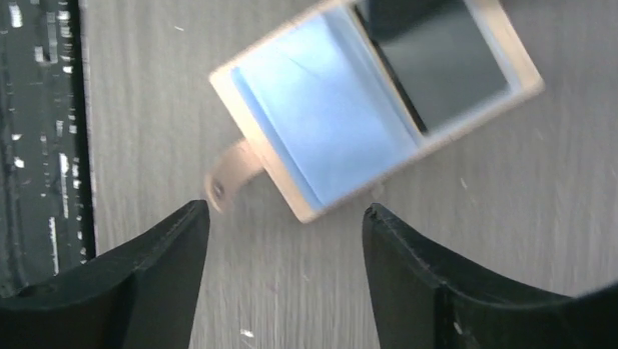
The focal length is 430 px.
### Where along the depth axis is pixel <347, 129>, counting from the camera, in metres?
Around 0.245 m.

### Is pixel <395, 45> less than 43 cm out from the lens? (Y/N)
Y.

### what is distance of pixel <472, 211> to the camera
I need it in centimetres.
The depth is 26.3 cm.

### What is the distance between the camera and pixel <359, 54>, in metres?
It's roughly 0.240 m from the lens.

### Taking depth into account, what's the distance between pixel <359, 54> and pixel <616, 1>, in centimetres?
approx 14.5 cm

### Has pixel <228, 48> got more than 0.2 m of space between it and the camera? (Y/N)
Y.

